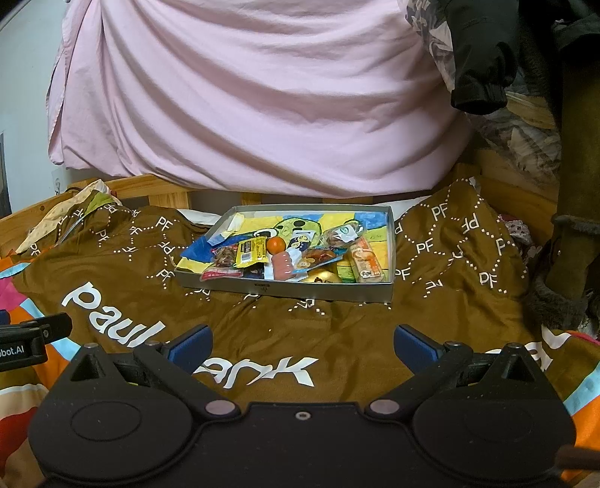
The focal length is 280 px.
Could you work out the distance between point (x=107, y=82) and point (x=342, y=304)? [cm]
Approximately 82.7 centimetres.
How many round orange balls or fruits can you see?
Just one.
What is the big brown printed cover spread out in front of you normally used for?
It is normally used as bedding, to cover a bed or keep someone warm.
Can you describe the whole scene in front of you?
A shallow grey box holding colourful packets and other small items sits on a brown printed cover with white lettering. Behind it there is a wooden rail and a large hanging pink cloth, with dark clothing hanging on the right. Black gripper parts with blue pads are visible along the bottom.
